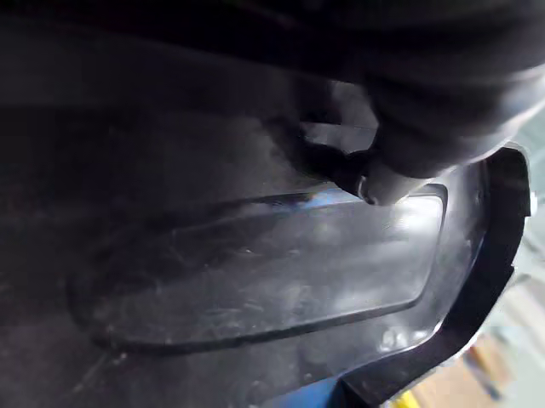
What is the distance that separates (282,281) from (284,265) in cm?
1.1

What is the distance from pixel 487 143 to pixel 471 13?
0.029 meters

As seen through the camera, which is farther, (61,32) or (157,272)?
(157,272)

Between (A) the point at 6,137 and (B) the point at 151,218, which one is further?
(B) the point at 151,218

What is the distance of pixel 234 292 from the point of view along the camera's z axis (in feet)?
0.504

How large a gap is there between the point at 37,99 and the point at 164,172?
4.8 cm

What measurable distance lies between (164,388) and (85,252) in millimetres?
83

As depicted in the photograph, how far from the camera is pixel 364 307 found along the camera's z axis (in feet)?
0.649

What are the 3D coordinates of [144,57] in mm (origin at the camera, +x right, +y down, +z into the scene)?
(-46, -56, 92)

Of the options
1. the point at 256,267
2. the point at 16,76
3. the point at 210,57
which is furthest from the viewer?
the point at 256,267

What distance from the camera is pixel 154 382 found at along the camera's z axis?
5.43 inches

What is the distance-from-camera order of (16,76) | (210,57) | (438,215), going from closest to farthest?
(16,76)
(210,57)
(438,215)

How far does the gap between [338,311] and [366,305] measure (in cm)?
2.5

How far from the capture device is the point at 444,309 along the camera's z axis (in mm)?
257

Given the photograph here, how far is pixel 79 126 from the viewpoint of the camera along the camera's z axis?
0.094 m

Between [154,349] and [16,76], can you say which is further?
[154,349]

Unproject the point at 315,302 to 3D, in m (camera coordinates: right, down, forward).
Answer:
(0.025, 0.056, 0.182)

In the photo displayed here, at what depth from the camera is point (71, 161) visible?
101mm

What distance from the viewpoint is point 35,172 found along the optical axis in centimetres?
9.0

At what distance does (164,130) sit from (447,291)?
0.270m

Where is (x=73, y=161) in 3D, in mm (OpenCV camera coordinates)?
(-78, -22, 101)

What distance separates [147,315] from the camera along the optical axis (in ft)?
0.434

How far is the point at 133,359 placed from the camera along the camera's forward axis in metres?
0.131
